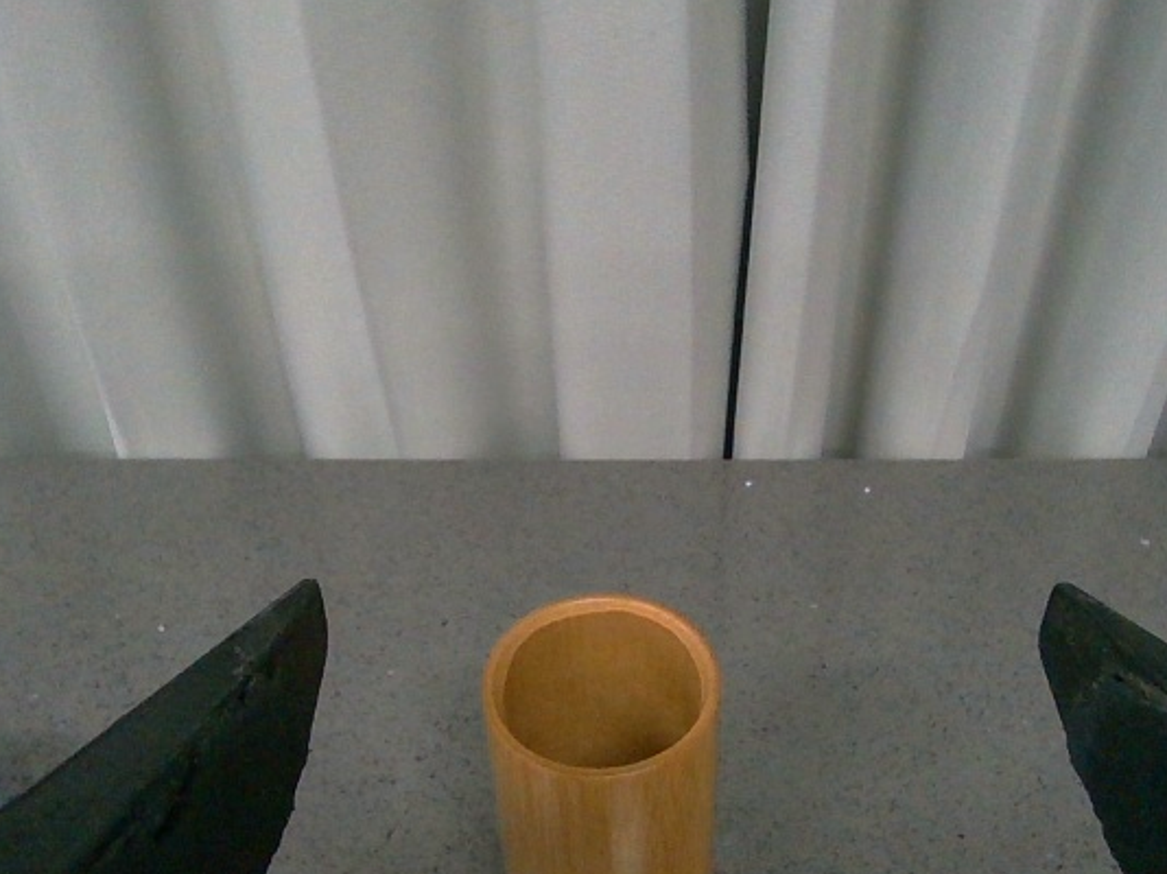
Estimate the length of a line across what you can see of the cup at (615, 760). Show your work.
Physical size ≈ 7.2 cm
Edges: (492, 760), (715, 760)
Apparent size = 715 − 492 = 223 px
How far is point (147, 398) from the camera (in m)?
0.631
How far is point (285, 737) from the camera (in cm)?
8.9
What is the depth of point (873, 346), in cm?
63.7
